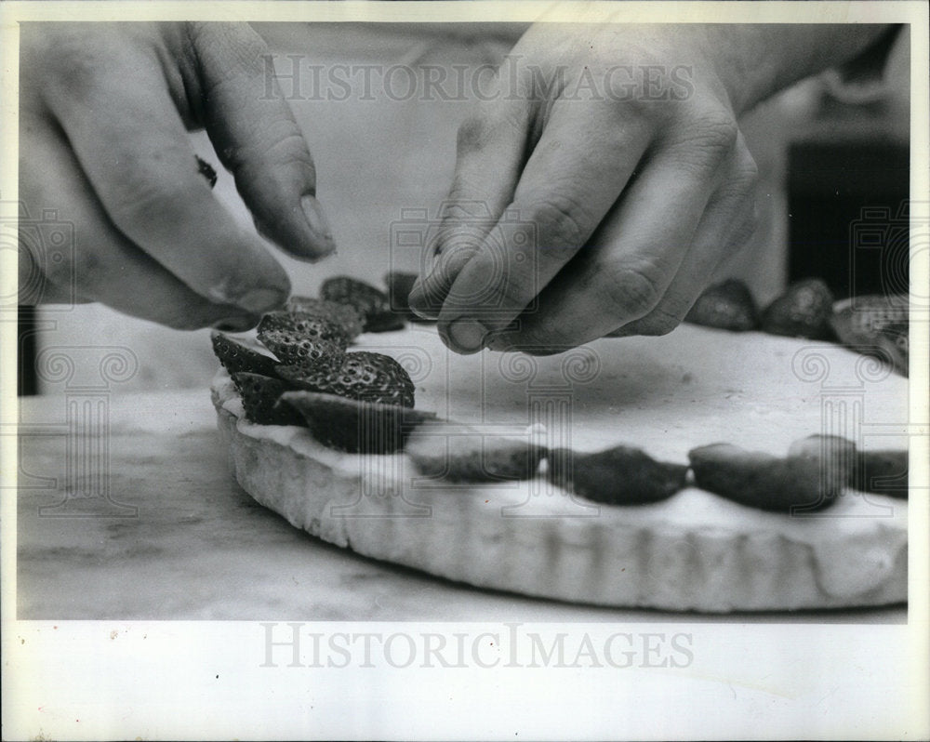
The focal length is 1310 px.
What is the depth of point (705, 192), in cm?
34.0
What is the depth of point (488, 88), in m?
0.347
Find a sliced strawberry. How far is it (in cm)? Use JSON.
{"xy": [355, 422], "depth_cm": 33.5}
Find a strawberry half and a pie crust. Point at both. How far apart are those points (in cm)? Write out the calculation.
Strawberry half: at (776, 473), depth: about 33.5 cm
Pie crust: at (598, 418), depth: about 34.5 cm
Gap across the image: about 4.6 cm
Depth gap = 34.5 - 33.5 = 1.0 cm
Straight-line distance = sqrt(gap across the image^2 + depth gap^2) = sqrt(4.6^2 + 1.0^2) = 4.7 cm
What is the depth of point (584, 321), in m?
0.341
